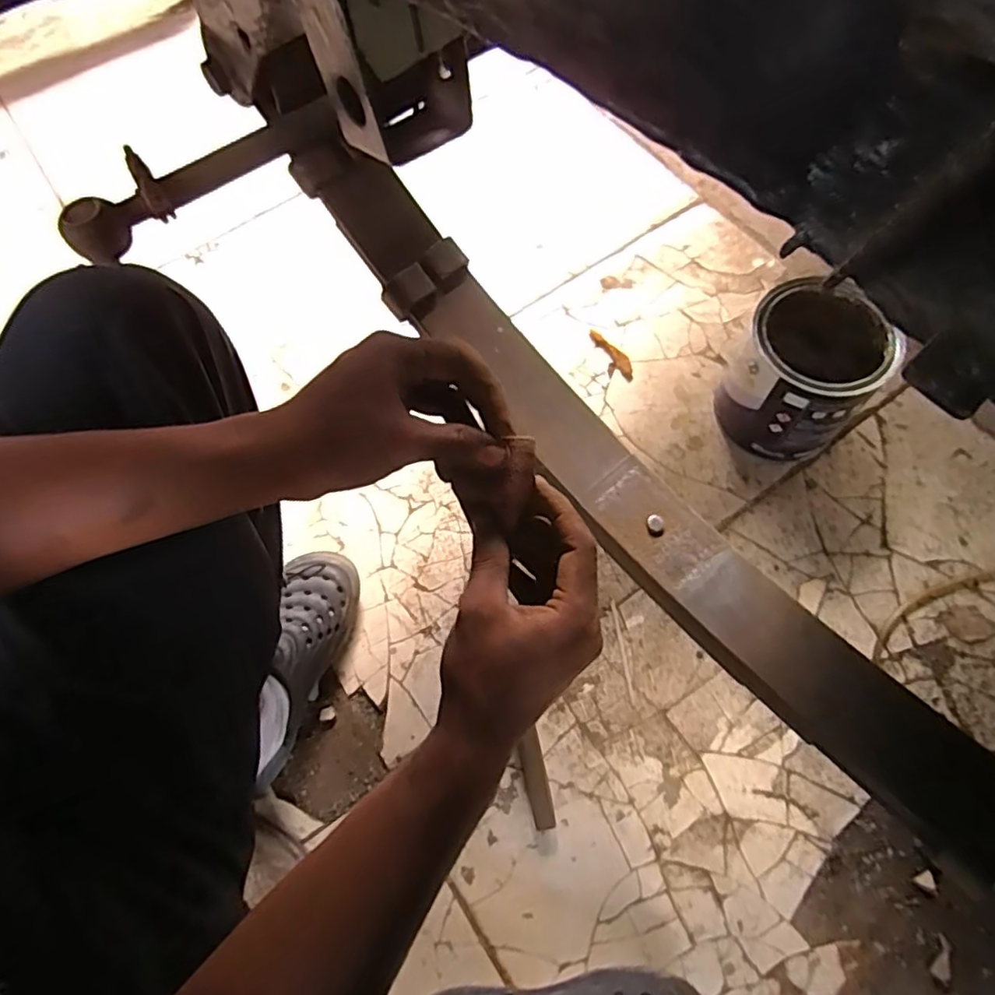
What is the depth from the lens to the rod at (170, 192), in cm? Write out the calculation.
Edge pixels: (67, 245), (326, 96)
Real size parallel to the image plane ≈ 21.2 cm
Apparent size = √((326 - 67)² + (245 - 96)²) = 299 px
Focal length ≈ 610 px
Distance from the camera = focal length · real size / apparent size = 610 · 21.2 / 299 = 43.3 cm
